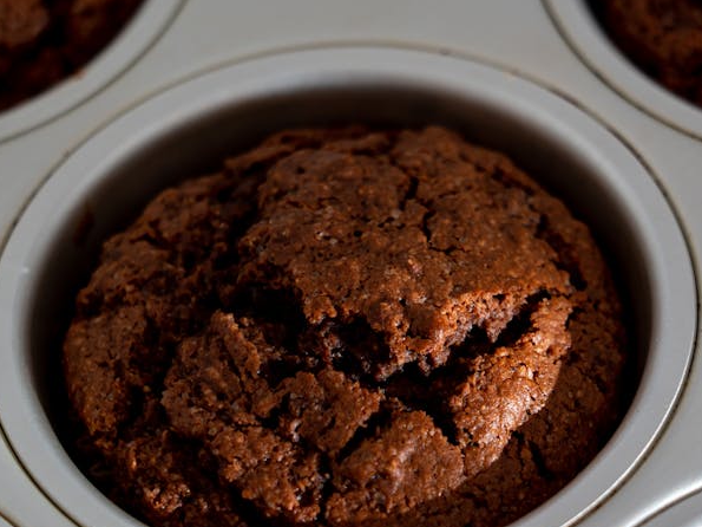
Of the round muffin cup at (321, 101) and the baked brown crust at (347, 350), the one with the larger depth is the round muffin cup.
The baked brown crust at (347, 350) and the round muffin cup at (321, 101) sit about 41 mm from each other.
Seen from the camera, pixel (551, 338) lies at a depth of 185 mm.
The scene depth at pixel (218, 59) is 210 mm.
The distance between the lens and pixel (128, 299) is 190 mm.
Pixel (658, 136) has a depth from the camera of 200 mm.
